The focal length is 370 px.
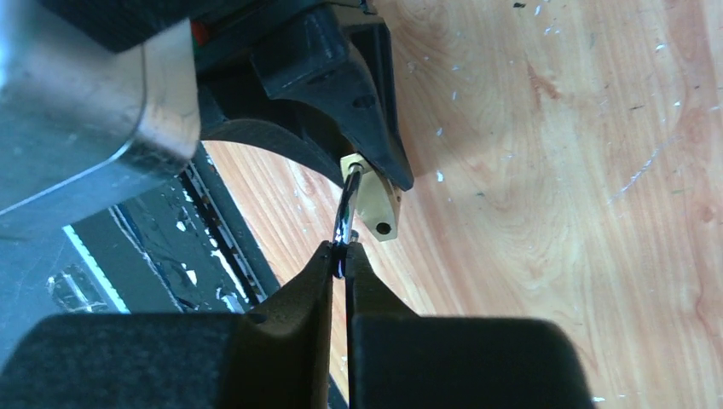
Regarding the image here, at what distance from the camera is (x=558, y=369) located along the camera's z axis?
3.1cm

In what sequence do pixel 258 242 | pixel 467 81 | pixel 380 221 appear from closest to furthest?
pixel 380 221, pixel 467 81, pixel 258 242

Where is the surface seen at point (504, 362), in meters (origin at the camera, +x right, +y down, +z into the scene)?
(0.012, 0.014, 0.031)

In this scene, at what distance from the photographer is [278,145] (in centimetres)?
13.3

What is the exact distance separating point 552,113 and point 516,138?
2.1 cm

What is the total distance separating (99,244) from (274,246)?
6.10 inches

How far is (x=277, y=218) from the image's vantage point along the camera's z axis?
0.252 m

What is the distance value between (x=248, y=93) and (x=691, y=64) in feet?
0.662

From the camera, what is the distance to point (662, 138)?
184 millimetres

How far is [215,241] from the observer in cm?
27.3

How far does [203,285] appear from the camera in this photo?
29.0cm

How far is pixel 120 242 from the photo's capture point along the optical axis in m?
0.289

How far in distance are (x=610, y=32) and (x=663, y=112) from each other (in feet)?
0.159

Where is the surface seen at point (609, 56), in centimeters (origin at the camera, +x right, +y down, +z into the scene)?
(12.2, -7.1, 17.7)

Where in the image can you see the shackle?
[348, 211]

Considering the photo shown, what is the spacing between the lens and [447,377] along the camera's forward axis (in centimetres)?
3.0

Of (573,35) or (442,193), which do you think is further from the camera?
(442,193)

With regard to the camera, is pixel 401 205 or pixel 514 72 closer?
pixel 514 72
